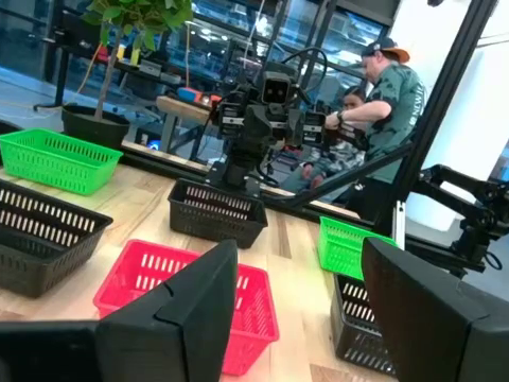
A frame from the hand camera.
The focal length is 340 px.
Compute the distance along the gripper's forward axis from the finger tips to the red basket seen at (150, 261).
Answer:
Roughly 22.3 centimetres.
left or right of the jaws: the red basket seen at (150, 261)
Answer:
Left.
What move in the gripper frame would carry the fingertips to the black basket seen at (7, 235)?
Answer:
Left: 30.8 centimetres, down: 12.1 centimetres and forward: 25.3 centimetres.
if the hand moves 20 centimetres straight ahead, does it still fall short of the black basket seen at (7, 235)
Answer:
Yes.
